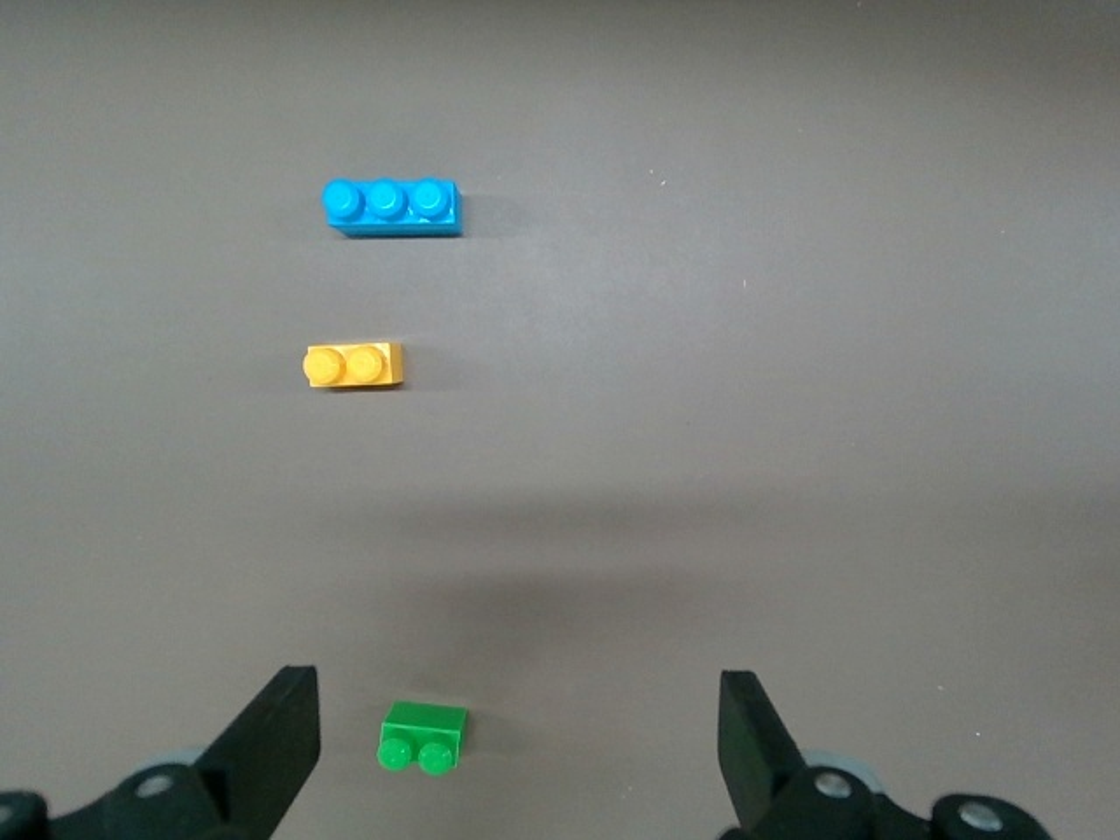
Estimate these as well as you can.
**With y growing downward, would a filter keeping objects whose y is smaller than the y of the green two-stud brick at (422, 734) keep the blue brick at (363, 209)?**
yes

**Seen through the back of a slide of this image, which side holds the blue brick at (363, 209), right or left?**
right

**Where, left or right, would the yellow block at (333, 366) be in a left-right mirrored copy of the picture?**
right

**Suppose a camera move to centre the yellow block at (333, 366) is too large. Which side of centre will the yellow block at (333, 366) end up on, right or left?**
right

